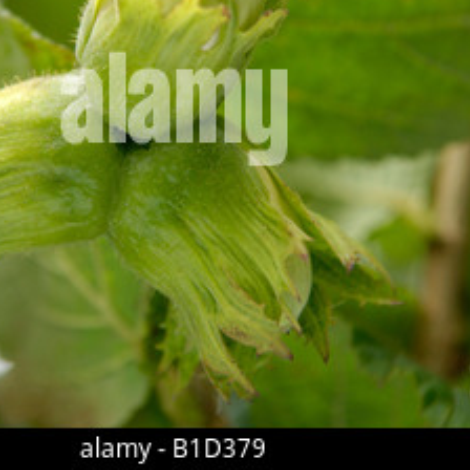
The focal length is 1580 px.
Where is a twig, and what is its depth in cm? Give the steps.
Pixel: (450, 261)
Opposite edges: (439, 374), (460, 143)
Size in pixels = √((460 - 439)² + (374 - 143)²) = 232 px
Physical size ≈ 3.8 cm
Depth = focal length · physical size / size in pixels = 1580 · 3.8 / 232 = 25.9 cm
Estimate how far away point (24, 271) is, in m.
0.222
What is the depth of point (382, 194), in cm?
29.3
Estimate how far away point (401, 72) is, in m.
0.222
